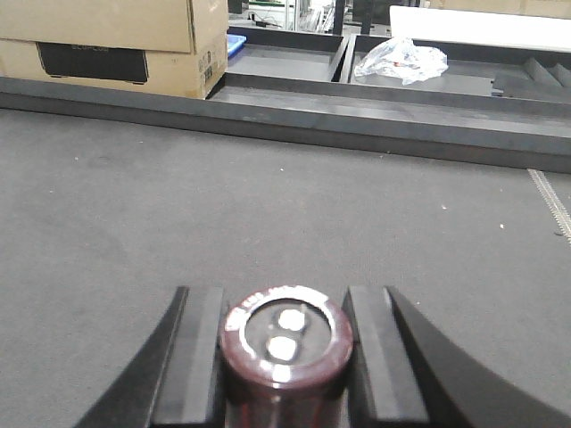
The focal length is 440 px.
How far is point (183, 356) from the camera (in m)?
0.085
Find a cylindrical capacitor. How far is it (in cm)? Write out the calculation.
Pixel: (286, 339)
Edge pixels: (224, 356), (350, 356)
Apparent size = 350 - 224 = 126 px
Real size ≈ 2.5 cm
Distance = focal length × real size / apparent size = 440 × 2.5 / 126 = 8.7 cm
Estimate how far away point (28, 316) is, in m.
0.538
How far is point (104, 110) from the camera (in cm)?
95.5
